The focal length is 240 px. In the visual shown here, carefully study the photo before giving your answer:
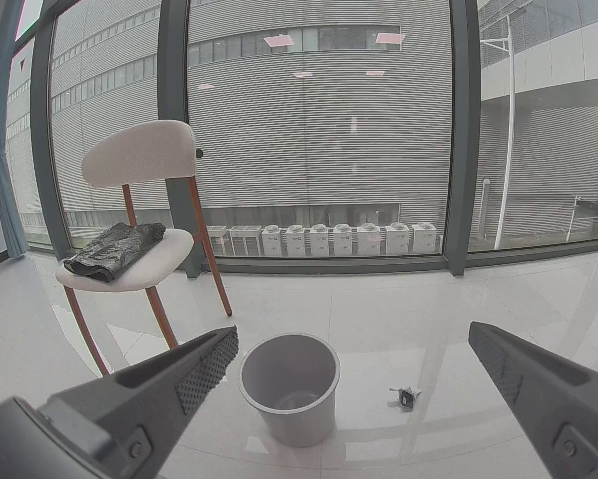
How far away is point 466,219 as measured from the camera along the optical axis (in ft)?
3.162

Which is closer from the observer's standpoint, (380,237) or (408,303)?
(408,303)

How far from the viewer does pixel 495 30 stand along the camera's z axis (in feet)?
2.212

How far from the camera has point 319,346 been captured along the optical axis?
601 mm

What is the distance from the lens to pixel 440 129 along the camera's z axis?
0.975m

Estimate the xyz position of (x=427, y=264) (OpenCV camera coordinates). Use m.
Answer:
(0.668, 0.145, 1.168)

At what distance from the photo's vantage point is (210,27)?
0.983 meters

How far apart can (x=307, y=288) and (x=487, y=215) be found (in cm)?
103.6

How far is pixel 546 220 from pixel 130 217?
81.41 inches

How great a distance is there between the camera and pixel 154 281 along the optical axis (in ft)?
1.831

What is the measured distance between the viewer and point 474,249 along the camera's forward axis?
114.2cm

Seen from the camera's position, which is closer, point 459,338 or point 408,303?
point 459,338

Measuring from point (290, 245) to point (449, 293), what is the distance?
84.1 centimetres

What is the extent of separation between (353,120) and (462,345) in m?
1.058

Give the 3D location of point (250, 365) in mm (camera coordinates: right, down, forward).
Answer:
(-124, 300, 565)

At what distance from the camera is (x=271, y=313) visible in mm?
1035

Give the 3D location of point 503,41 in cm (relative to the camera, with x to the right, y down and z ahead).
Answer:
(97.0, -97.6, 68.6)

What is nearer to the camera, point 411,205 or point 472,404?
point 472,404

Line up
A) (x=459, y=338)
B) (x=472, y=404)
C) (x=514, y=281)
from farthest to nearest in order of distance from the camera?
1. (x=514, y=281)
2. (x=459, y=338)
3. (x=472, y=404)

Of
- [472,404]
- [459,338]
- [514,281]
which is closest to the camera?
[472,404]

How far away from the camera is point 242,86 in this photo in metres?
1.080

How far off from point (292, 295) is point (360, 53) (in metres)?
1.179

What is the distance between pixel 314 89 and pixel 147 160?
776 mm
